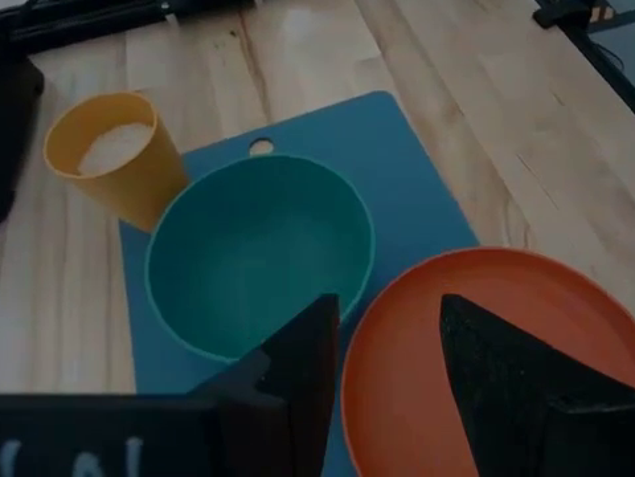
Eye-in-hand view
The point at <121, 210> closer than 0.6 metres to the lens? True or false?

true

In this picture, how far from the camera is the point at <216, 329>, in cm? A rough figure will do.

30 centimetres

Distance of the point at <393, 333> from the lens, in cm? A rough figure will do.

29 centimetres

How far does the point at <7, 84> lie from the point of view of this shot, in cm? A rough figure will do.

47 centimetres

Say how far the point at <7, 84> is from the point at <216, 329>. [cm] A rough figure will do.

37 centimetres

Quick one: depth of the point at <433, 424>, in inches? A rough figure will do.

10 inches

